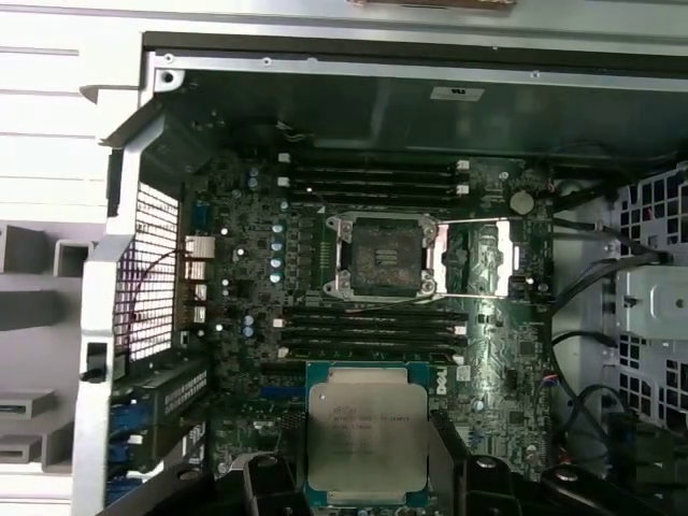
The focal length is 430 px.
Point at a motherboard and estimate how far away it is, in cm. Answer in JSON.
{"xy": [406, 260], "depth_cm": 35.8}
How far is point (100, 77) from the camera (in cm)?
21.3
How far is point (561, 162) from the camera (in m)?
0.371
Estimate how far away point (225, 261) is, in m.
0.357
